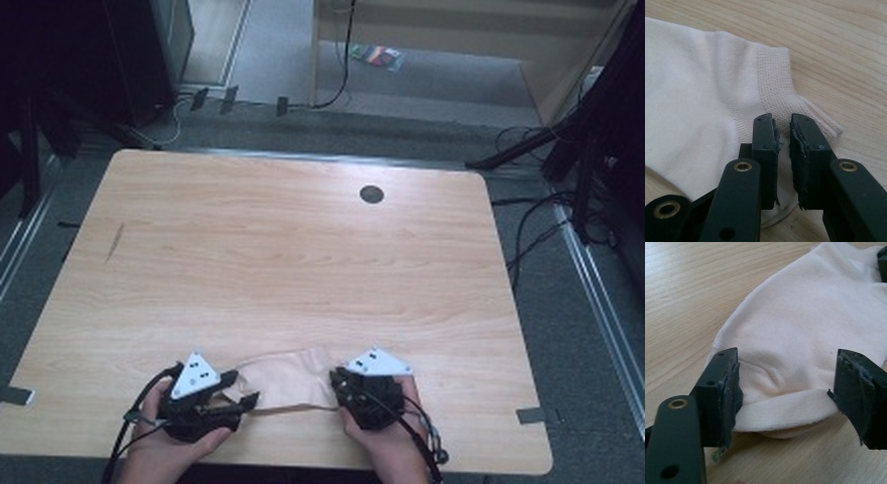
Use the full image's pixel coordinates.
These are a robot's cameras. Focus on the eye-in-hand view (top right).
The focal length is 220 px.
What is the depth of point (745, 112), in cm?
10.6
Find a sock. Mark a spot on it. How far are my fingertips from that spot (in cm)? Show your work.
Where the fingertips would meet: at (781, 137), depth: about 11.2 cm
Sock: at (666, 96), depth: about 11.9 cm
Ahead = object depth - fingertip depth = 11.9 - 11.2 = 0.7 cm
Right of the fingertips: about -6.2 cm
Down from the fingertips: about -2.2 cm
Total distance = sqrt(ahead^2 + right^2 + down^2) = sqrt(0.7^2 + (-6.2)^2 + (-2.2)^2) = 6.6 cm
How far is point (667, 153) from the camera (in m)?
0.10
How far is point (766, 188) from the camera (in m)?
0.08
